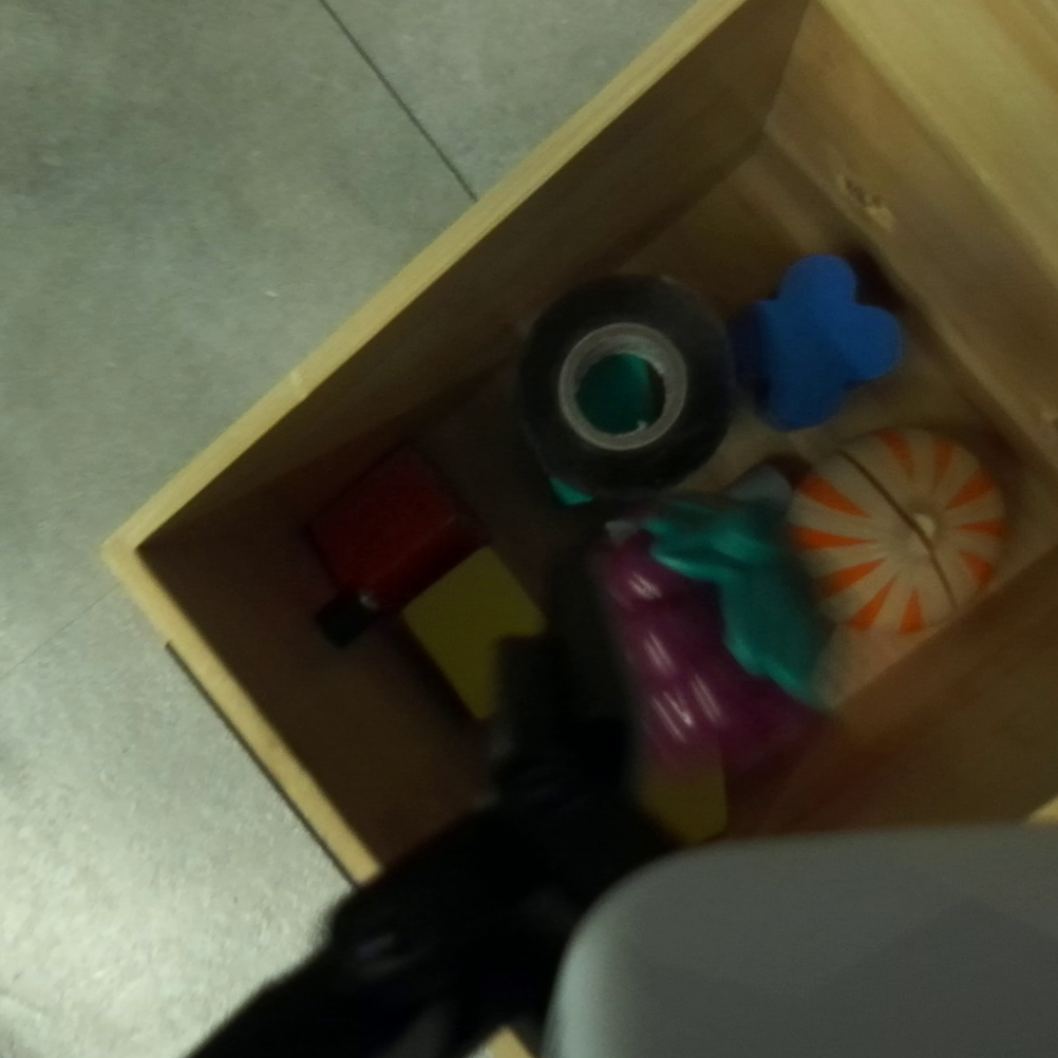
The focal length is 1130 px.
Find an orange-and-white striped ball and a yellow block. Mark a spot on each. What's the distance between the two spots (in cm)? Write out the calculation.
Orange-and-white striped ball: pixel (902, 534), depth ≈ 30.3 cm
Yellow block: pixel (470, 629), depth ≈ 33.4 cm
Gap in the image plane ≈ 11.7 cm
Depth gap = 33.4 - 30.3 = 3.1 cm
Total distance = √(gap in the image plane² + depth gap²) = √(11.7² + 3.1²) = 12.1 cm
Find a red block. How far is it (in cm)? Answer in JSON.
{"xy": [389, 524], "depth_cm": 31.6}
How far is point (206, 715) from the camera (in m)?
0.381
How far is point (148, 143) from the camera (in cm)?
37.5
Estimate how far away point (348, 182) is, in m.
0.365
